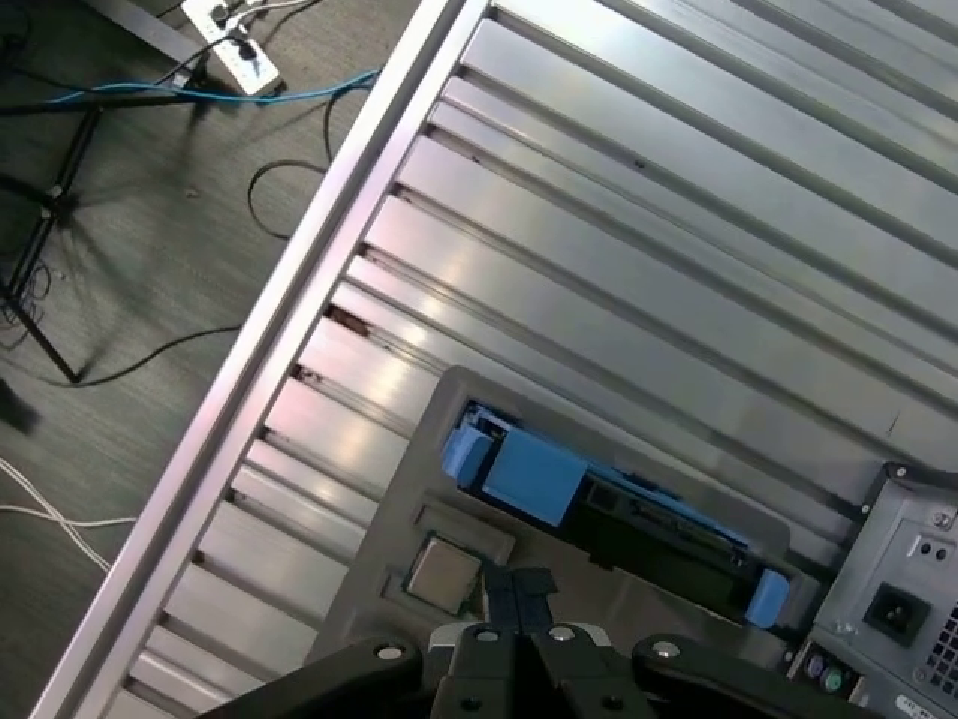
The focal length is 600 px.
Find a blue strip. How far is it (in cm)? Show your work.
Location: (770, 598)
Opposite edges: (757, 626), (780, 574)
Apparent size = sqrt((780 - 757)^2 + (626 - 574)^2) = 57 px
Physical size ≈ 1.7 cm
Depth = focal length * physical size / apparent size = 600 * 1.7 / 57 = 17.9 cm
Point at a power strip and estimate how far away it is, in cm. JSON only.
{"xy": [258, 75], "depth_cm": 116.9}
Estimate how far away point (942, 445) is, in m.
0.342
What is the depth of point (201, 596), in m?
0.334
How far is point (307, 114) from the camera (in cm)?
119.5
